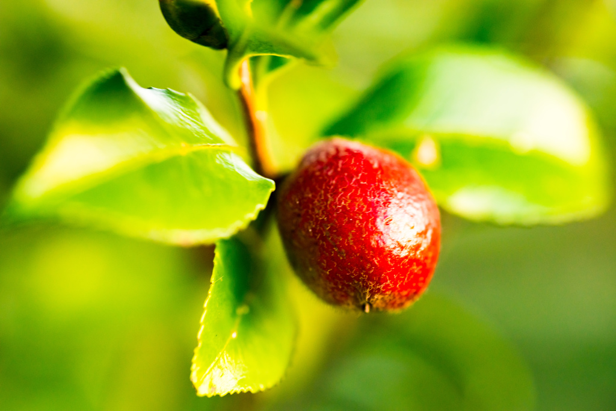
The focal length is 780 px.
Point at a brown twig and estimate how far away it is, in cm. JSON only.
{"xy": [255, 124], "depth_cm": 11.0}
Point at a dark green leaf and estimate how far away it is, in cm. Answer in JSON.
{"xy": [242, 326], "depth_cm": 10.3}
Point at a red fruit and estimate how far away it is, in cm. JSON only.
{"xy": [359, 226], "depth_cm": 9.9}
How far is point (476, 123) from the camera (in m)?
0.136
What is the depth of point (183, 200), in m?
0.091
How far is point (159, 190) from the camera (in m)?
0.090
